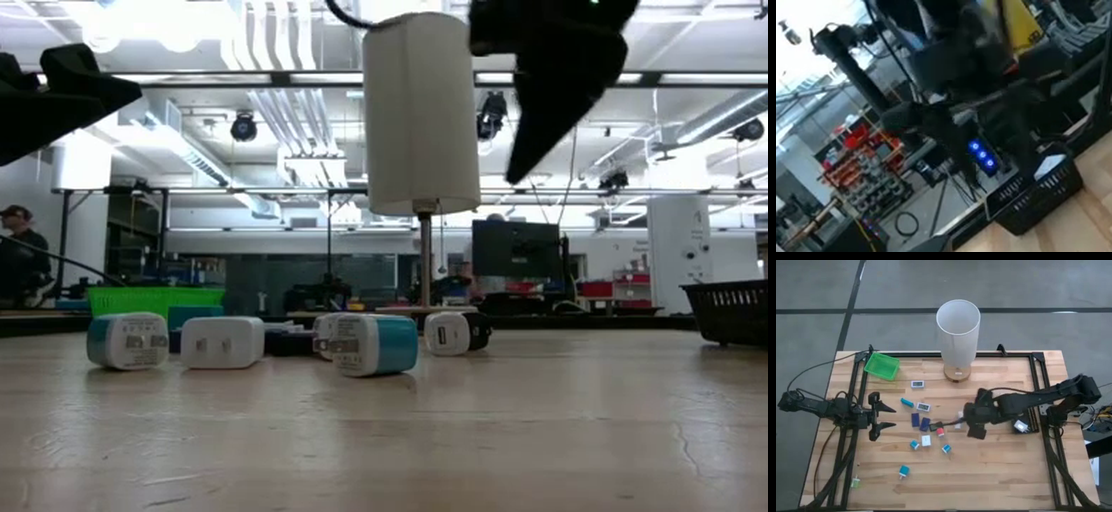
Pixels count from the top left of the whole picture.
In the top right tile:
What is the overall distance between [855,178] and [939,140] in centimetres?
394.7

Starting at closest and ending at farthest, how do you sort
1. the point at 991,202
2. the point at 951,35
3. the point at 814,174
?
1. the point at 951,35
2. the point at 991,202
3. the point at 814,174

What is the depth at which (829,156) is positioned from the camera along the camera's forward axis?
4233 millimetres

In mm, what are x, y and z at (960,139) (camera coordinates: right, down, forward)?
(17, 14, 423)

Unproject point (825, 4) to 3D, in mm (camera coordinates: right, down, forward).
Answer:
(-1013, -1054, 4152)

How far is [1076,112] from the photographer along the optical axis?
3.389ft

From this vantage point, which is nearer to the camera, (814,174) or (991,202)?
(991,202)

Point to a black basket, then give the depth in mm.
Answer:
(1035, 191), 595 mm

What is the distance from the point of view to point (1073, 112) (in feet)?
3.389

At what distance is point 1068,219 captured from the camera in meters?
0.549

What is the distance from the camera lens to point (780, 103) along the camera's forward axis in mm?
4180

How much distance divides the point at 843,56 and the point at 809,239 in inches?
135.33

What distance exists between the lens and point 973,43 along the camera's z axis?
1.248ft

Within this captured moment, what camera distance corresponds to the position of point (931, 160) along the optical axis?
118.6 centimetres

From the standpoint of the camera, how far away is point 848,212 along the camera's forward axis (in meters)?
4.262

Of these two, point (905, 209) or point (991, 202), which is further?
point (905, 209)

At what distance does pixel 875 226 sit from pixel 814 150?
912 millimetres

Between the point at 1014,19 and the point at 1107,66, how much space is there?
0.458 meters
